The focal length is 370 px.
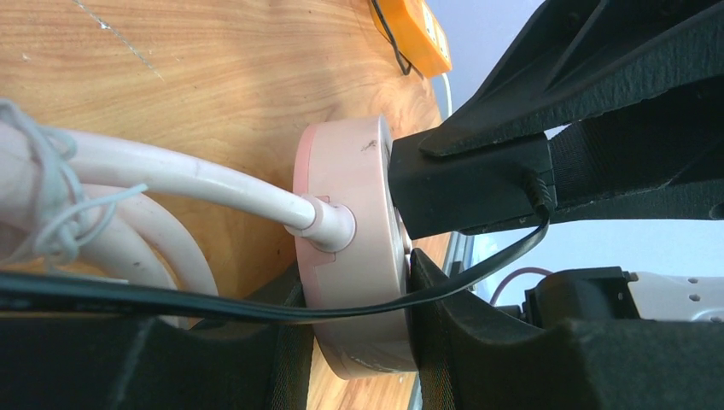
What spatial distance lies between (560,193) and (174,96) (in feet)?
0.417

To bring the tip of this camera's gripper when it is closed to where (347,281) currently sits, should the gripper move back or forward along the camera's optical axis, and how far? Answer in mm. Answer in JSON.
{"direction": "back", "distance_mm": 46}

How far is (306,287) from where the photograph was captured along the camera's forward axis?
0.342 feet

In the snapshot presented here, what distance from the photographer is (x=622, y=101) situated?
0.095 meters

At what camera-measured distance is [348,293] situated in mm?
104

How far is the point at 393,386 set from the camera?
0.724 feet

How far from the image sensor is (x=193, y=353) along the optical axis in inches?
1.76

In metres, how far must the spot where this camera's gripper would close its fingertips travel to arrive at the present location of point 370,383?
0.089

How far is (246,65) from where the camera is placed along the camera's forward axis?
0.151 m

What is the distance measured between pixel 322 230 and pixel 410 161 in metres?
0.044

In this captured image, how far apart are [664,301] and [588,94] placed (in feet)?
0.837

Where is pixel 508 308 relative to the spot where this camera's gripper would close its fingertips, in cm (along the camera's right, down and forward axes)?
(12.8, 7.3, 18.5)

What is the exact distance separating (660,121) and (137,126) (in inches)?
6.59

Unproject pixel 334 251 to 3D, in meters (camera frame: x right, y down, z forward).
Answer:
(-0.010, 0.012, 0.103)

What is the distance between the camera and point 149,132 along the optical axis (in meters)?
0.106

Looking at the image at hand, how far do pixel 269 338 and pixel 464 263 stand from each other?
1.406ft

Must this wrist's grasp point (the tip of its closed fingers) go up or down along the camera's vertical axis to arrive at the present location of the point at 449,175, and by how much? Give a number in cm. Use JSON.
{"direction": "up", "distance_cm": 2.9}

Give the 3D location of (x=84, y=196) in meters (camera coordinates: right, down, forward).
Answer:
(-0.049, -0.002, 0.063)

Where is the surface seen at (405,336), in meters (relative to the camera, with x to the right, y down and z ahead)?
(0.011, 0.038, 0.109)

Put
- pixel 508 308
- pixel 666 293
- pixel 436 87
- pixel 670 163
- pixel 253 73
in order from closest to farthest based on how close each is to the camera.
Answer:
1. pixel 670 163
2. pixel 253 73
3. pixel 666 293
4. pixel 508 308
5. pixel 436 87

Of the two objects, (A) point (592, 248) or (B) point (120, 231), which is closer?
(B) point (120, 231)

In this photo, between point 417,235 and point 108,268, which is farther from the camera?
point 417,235

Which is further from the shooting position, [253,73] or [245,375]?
[253,73]

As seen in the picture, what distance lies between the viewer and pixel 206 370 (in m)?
0.049

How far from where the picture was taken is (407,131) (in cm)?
35.2

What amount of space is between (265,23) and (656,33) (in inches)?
5.91

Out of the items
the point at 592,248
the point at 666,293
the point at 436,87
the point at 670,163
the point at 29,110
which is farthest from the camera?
the point at 592,248
